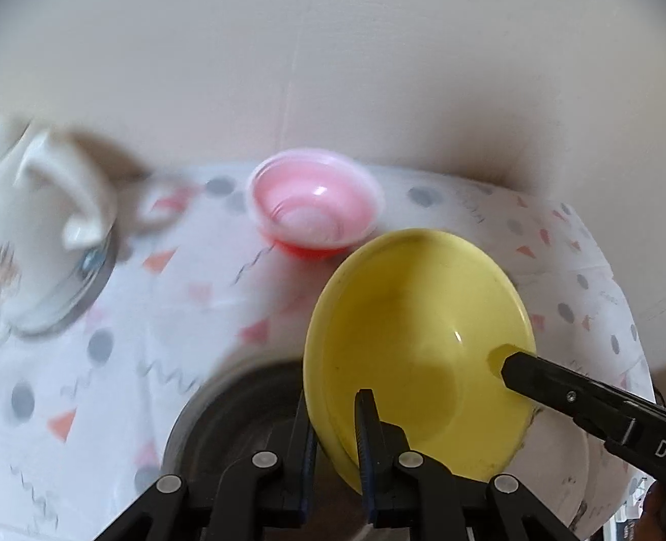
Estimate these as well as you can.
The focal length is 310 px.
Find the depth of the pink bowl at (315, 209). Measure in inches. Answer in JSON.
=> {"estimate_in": 12}
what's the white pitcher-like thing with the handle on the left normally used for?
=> Holding and pouring liquids.
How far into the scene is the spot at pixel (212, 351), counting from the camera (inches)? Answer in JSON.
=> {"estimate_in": 8}
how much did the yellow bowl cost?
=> Can't tell the price of the yellow bowl from a photo.
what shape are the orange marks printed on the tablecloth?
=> They're triangles.
